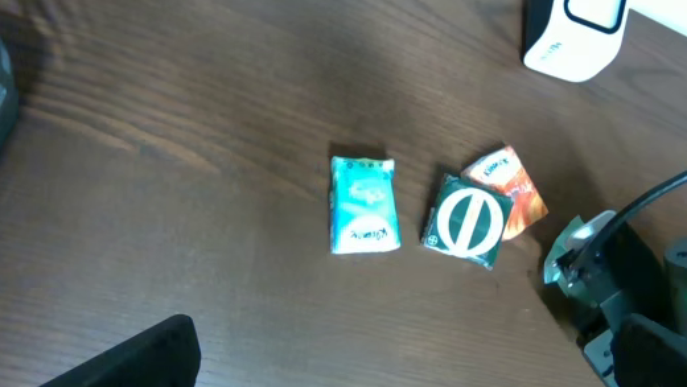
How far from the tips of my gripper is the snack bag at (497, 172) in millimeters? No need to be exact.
Looks like 310 millimeters.
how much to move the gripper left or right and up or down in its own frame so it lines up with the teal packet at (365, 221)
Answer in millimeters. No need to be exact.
You'd move 29 millimeters left and 96 millimeters down.
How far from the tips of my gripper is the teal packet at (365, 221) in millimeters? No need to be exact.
Looks like 237 millimeters.
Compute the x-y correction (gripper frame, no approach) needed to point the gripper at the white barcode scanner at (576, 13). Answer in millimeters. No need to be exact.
Move 169 millimeters right and 42 millimeters up.
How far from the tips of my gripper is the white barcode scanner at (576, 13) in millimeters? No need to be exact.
Looks like 416 millimeters.
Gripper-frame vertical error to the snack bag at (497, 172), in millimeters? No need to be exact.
It's 86 millimeters down.
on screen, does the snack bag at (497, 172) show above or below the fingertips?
The snack bag at (497, 172) appears above the fingertips in the camera image.
